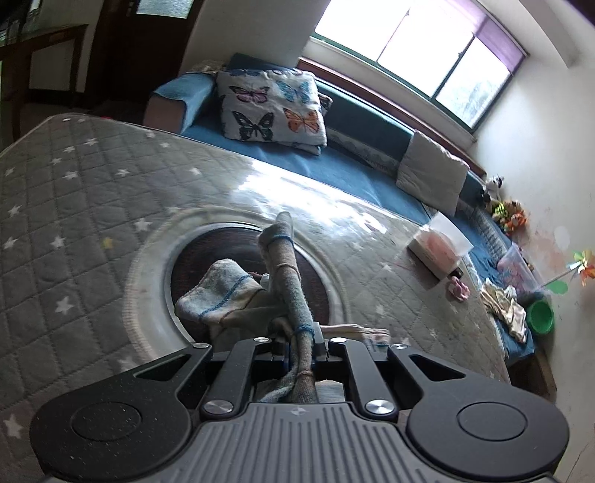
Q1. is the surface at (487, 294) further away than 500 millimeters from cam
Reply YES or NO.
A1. YES.

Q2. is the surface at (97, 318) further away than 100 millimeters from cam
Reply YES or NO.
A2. YES.

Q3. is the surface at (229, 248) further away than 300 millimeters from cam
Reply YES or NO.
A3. YES.

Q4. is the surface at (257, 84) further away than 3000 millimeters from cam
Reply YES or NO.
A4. NO.

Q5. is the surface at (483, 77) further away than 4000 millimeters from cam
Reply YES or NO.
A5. NO.

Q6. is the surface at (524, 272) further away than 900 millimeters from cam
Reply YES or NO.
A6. YES.

